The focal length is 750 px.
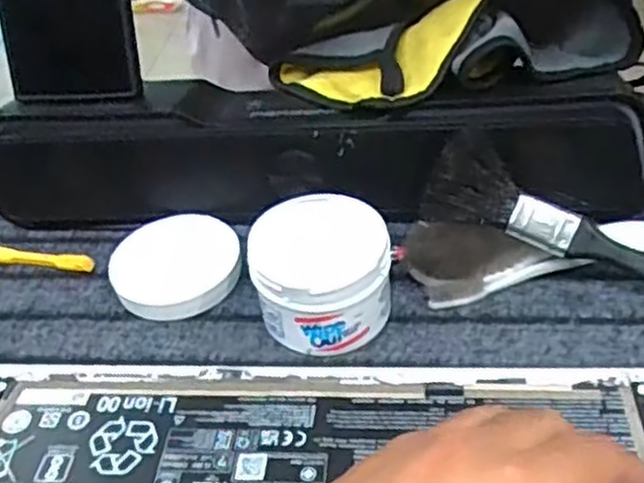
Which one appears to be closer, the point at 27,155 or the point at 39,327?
the point at 39,327

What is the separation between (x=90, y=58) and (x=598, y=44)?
1.039 feet

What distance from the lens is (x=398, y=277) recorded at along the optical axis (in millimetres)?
446

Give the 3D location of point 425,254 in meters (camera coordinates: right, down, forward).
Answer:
(0.060, 0.007, 0.427)

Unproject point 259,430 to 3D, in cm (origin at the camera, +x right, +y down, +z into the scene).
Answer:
(-2.9, 8.8, 35.2)

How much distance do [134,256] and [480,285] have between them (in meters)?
0.212

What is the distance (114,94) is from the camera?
0.471 meters

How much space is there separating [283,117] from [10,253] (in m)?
0.207

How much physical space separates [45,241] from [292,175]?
0.596 ft

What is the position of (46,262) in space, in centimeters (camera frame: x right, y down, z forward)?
(-17.7, 1.4, 48.7)

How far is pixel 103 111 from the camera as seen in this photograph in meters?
0.481

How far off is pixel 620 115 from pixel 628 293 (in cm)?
10.6

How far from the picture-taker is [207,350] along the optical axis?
0.422 meters

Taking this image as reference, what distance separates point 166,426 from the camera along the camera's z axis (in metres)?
0.359

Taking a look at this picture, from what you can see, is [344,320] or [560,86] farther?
[560,86]

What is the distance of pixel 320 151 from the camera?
17.83 inches

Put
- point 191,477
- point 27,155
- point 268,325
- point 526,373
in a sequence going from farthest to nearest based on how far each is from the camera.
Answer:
point 27,155, point 268,325, point 526,373, point 191,477

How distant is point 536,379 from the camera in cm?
36.9

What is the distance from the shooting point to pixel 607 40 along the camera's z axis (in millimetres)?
461

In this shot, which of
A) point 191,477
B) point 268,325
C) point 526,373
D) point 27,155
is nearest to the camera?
point 191,477

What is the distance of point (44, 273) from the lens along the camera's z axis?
19.08 inches

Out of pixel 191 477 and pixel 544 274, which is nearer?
pixel 191 477

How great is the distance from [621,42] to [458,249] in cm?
17.1
